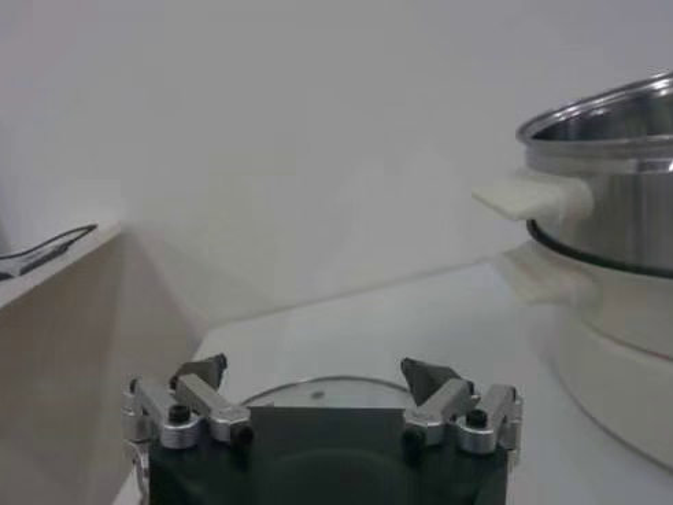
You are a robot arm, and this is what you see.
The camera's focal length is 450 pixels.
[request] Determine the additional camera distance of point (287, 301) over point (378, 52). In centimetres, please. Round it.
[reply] 10
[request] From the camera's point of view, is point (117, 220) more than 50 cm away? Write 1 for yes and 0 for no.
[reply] 1
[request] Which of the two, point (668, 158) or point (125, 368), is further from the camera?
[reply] point (125, 368)
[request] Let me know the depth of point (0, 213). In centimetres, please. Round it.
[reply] 67
